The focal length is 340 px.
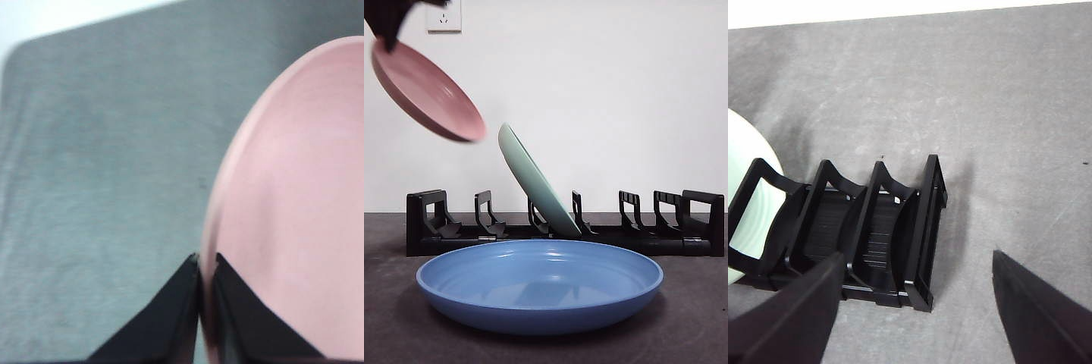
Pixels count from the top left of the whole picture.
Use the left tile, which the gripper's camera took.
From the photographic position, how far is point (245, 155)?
0.13 meters

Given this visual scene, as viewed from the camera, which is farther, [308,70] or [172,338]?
[308,70]

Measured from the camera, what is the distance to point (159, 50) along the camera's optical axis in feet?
1.69

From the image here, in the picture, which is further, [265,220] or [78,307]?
[78,307]

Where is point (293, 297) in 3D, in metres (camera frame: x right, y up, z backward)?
(0.054, -0.056, -0.165)

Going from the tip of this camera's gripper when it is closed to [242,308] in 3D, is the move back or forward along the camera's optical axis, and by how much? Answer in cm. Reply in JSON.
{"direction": "back", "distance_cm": 3.9}

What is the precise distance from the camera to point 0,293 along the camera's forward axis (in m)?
0.51

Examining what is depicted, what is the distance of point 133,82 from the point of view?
51.7 centimetres

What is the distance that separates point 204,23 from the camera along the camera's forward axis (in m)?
0.50

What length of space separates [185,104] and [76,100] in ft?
0.60

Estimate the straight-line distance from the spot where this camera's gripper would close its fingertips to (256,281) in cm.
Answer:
3.9

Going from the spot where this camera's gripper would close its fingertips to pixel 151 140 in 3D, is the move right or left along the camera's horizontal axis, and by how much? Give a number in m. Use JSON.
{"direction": "left", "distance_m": 0.052}

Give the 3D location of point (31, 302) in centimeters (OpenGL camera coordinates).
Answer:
(-20.6, -16.5, -49.1)

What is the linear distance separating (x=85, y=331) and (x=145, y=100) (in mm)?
322

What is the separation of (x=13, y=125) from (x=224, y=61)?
356 mm

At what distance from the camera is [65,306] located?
0.47 m

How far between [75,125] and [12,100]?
5.56 inches

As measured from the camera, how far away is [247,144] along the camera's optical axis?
0.417 feet

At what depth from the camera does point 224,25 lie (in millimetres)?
484

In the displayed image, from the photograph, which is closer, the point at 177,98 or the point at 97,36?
the point at 177,98

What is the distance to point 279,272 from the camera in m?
0.16

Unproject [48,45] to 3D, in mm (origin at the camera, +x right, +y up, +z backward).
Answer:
(-221, 228, -594)

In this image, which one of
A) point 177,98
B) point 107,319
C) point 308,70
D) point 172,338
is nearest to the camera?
point 172,338

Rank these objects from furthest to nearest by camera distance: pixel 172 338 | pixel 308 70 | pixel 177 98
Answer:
pixel 177 98, pixel 308 70, pixel 172 338

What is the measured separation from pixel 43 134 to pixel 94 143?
96mm

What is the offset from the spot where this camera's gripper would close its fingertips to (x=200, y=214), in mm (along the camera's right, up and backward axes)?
(13, -12, -312)

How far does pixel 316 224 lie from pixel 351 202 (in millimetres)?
30
